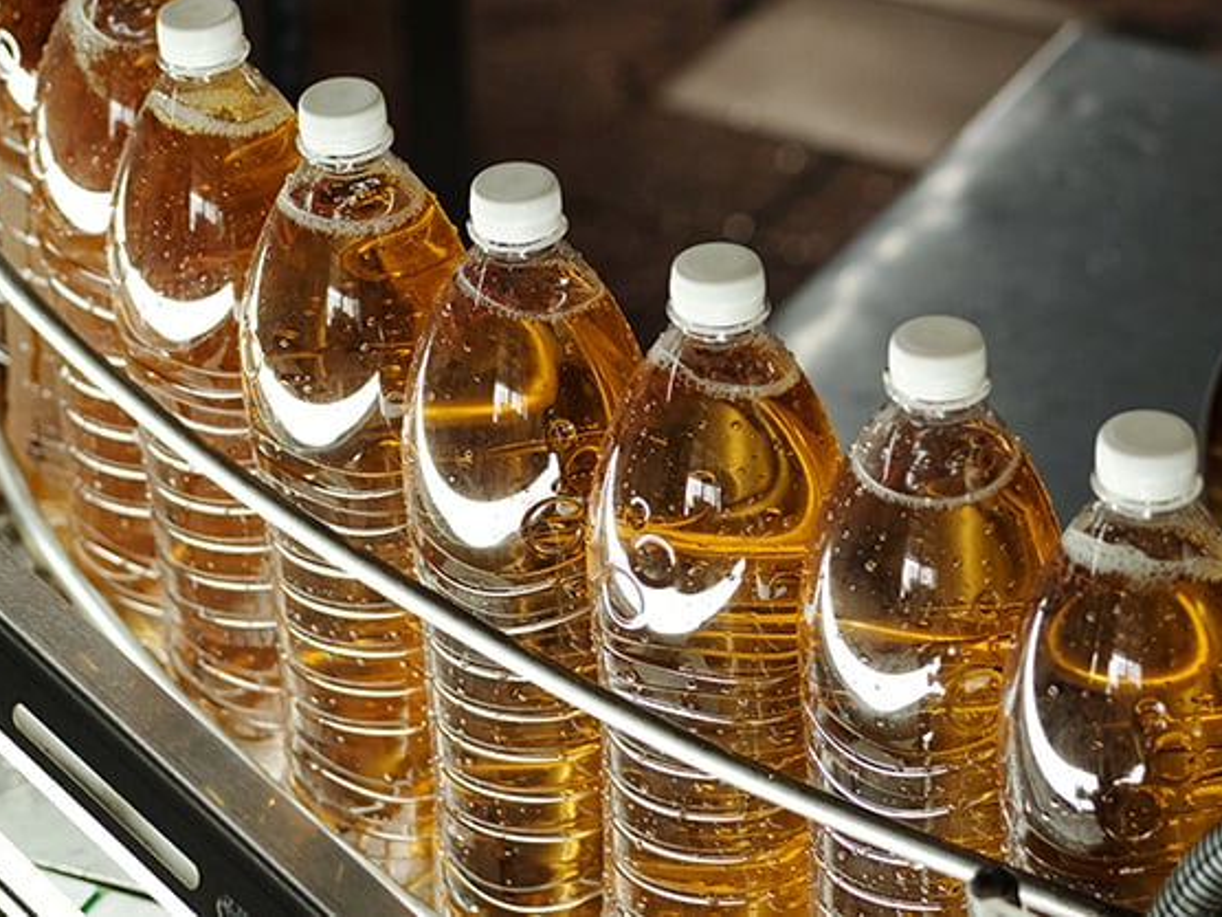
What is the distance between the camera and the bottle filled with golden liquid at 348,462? 1.39 metres
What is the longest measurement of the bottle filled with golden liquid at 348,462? 0.30 metres
